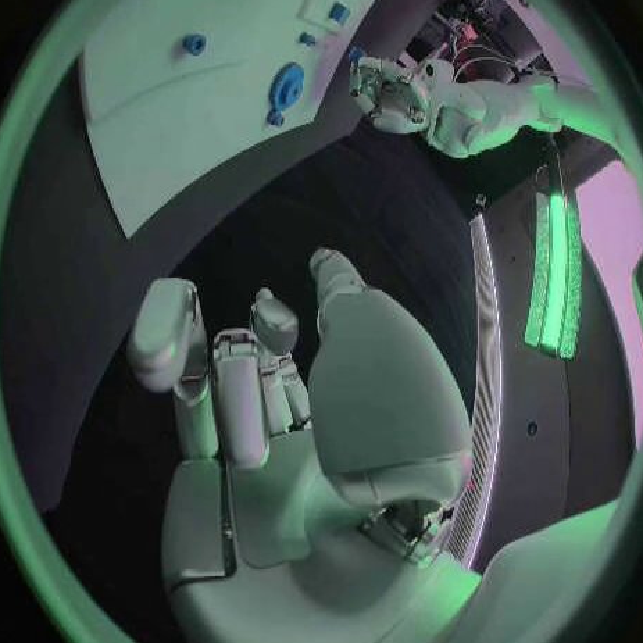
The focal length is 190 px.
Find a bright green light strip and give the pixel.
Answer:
(549, 264)

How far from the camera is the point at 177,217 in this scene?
192mm

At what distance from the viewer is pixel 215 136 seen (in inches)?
6.28

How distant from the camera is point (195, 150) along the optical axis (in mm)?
147

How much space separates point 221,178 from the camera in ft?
0.751

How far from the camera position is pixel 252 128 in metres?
0.203

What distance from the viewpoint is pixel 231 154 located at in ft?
0.680

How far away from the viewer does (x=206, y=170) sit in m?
0.185

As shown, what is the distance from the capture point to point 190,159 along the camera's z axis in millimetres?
150
